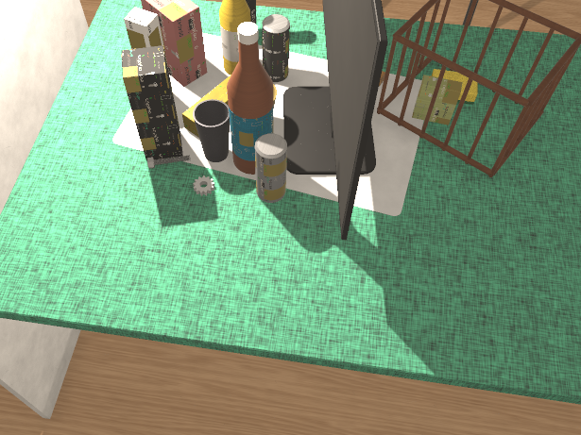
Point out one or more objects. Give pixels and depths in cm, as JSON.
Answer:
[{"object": "cup", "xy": [213, 134], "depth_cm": 102.8}, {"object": "can", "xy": [270, 167], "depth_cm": 96.9}, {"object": "monitor", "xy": [349, 96], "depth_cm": 81.0}, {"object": "box", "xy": [179, 32], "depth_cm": 110.2}]

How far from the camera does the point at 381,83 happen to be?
1.226m

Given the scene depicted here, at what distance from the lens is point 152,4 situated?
109.8 centimetres

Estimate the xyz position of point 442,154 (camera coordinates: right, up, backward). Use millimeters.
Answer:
(287, 119, -1131)

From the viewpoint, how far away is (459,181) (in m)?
1.097

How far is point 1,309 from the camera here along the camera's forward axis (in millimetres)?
932

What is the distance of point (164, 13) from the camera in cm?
108.4

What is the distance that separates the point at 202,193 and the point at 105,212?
17.6cm

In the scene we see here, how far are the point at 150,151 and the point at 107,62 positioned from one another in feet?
0.967

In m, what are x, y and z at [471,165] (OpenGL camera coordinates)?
(0.335, 0.096, -1.111)

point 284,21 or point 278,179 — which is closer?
point 278,179

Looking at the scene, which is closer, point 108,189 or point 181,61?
point 108,189

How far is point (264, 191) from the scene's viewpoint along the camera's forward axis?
1029 millimetres

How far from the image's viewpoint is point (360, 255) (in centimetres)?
100.7

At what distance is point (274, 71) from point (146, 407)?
0.960 m

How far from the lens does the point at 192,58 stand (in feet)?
3.852

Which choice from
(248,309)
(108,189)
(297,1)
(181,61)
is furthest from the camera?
(297,1)

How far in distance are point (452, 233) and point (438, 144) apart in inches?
7.49
